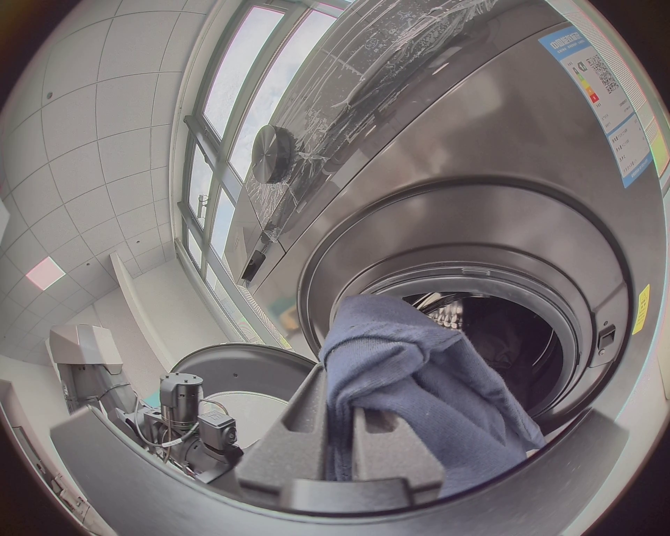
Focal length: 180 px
The distance from the camera to the spot at [345, 164] is 130 millimetres.
Between the spot at [359, 123] and the spot at [248, 386], the distance is 386 millimetres.
The camera's distance to the spot at [194, 163] comes out to 1716 millimetres.
In terms of distance to the camera, between the spot at [359, 123] and the spot at [215, 170] the larger belongs to the spot at [215, 170].
The distance between the lens and the spot at [480, 145] is 78 millimetres.
Looking through the camera, the spot at [183, 183] is about 2107 millimetres away.
